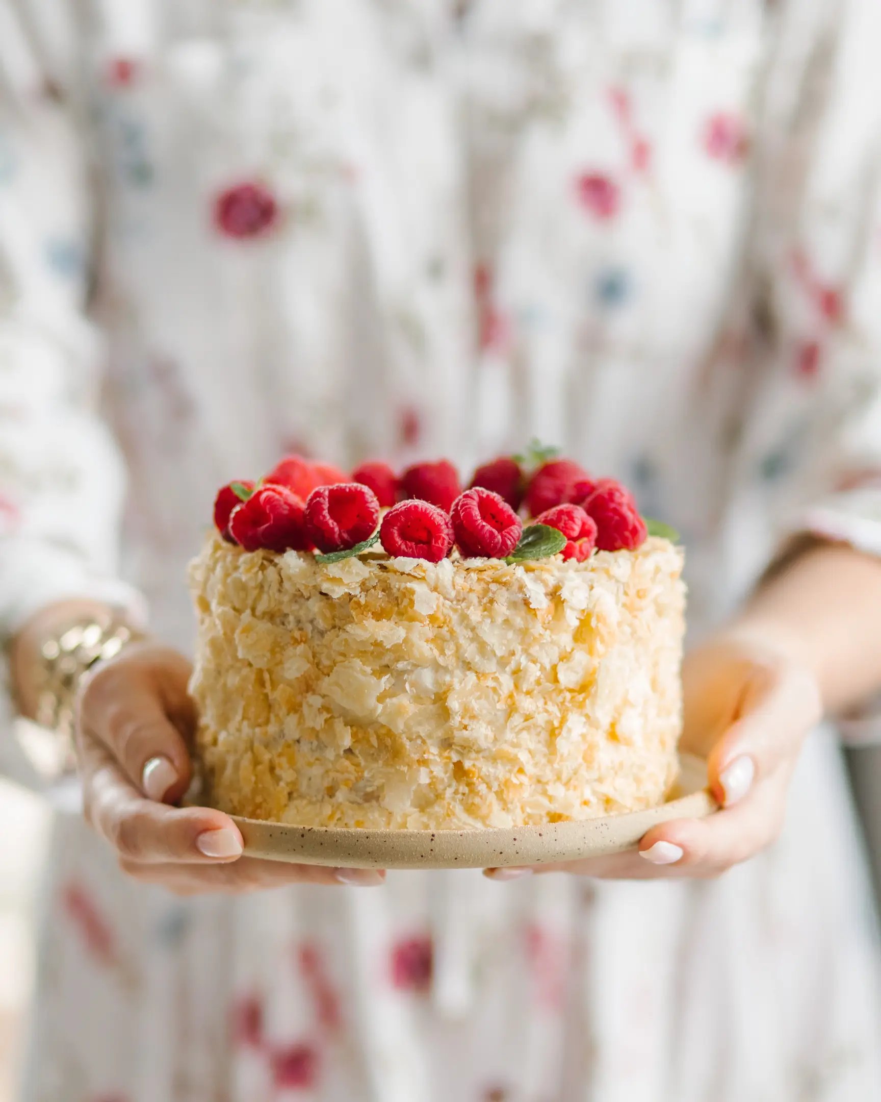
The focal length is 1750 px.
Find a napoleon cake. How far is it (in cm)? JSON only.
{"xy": [435, 649], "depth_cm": 55.9}
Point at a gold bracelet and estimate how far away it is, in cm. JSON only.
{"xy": [76, 665], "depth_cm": 67.6}
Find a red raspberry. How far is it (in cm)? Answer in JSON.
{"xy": [270, 521], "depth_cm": 56.2}
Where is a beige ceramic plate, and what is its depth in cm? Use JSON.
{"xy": [475, 840], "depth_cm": 53.5}
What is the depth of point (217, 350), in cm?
81.6
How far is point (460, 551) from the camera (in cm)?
56.1
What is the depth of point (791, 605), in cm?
70.7
